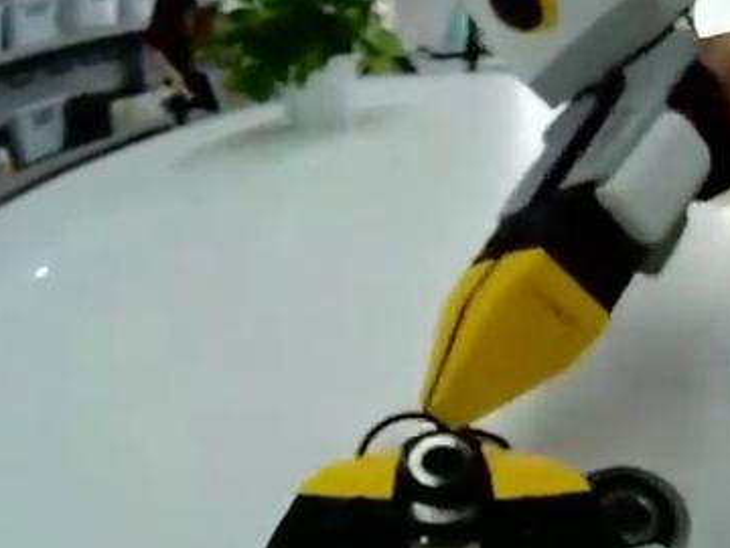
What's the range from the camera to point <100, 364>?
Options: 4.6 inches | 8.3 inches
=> 8.3 inches
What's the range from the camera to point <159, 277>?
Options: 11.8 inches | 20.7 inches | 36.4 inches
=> 11.8 inches
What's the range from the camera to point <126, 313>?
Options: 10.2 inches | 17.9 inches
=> 10.2 inches
